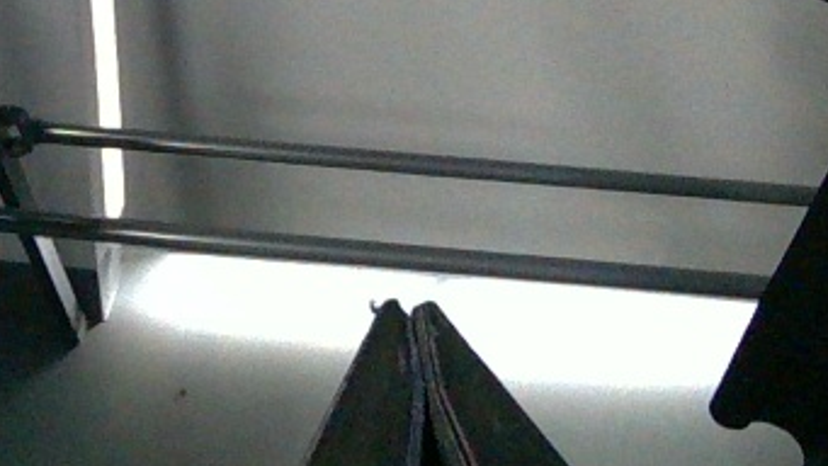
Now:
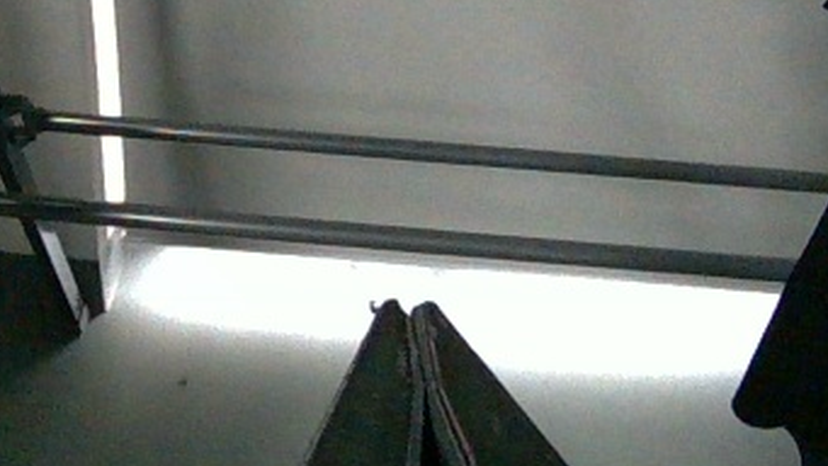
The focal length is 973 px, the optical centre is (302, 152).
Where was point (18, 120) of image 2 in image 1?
[14, 131]
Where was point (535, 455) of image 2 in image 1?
on the gripper
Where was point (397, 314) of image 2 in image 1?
on the gripper
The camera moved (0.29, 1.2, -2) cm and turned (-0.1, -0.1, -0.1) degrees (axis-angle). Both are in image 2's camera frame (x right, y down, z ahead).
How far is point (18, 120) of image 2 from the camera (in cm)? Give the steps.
Match in image 1: (14, 131)
Lens distortion: small
Corrected for the turn = (14, 131) rotated by (0.1, 0.1, 0.1) degrees = (16, 129)
Shift in y = 129 - 120 = 9 px, too small to triangulate
Estimated depth ≈ 118.7 cm
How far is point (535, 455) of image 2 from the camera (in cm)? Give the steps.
Match in image 1: it moves with the camera, so can't triangulate
Estimated depth ≈ 7.6 cm
